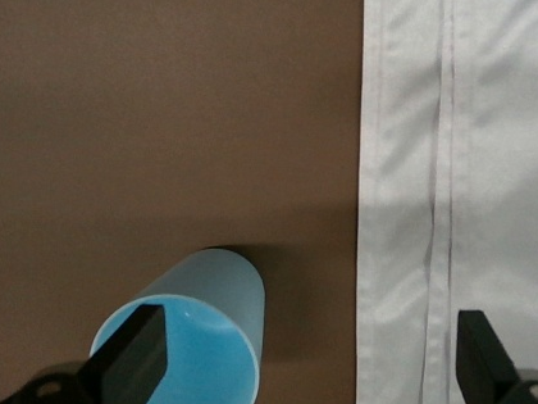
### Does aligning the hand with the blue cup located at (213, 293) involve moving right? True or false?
False

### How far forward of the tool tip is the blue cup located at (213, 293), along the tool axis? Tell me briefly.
Around 66 mm to go.

